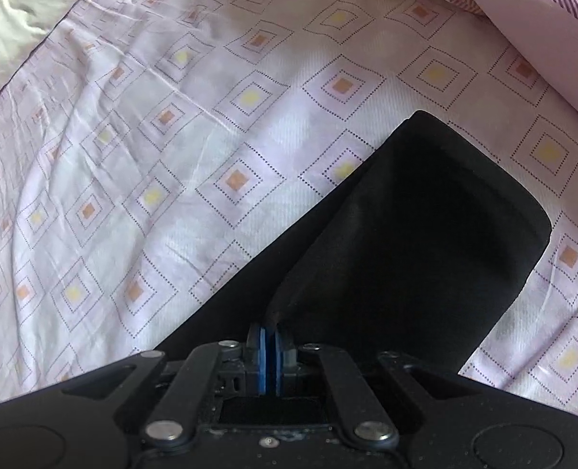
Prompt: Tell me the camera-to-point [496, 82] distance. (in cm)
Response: around 18.0 centimeters

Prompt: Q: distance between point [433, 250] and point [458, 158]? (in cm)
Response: around 5.2 centimeters

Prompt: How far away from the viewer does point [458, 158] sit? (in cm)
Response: around 16.5 centimeters

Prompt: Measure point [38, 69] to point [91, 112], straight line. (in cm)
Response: around 17.7 centimeters

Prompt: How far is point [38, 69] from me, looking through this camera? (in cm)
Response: around 31.6 centimeters

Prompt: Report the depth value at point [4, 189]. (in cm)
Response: around 26.7 centimeters

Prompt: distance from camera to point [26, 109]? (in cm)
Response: around 29.6 centimeters

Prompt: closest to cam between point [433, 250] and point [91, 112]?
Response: point [433, 250]

